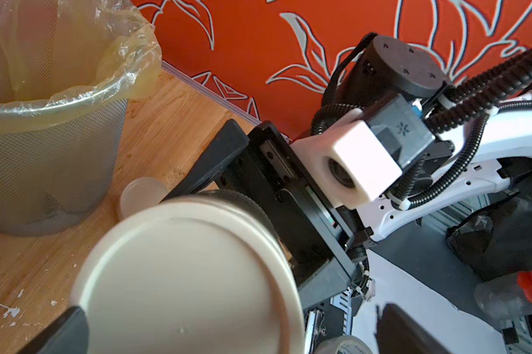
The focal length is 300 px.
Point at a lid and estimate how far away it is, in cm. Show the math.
Position in the image: (184, 290)
Endpoints: (84, 310), (301, 310)
Size in the image = 301 − 84 = 217 px
Real size ≈ 6.9 cm
Depth = focal length × real size ÷ size in the image = 300 × 6.9 ÷ 217 = 9.5 cm
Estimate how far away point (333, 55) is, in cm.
67.1
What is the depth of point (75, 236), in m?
0.459
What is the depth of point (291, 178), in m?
0.217
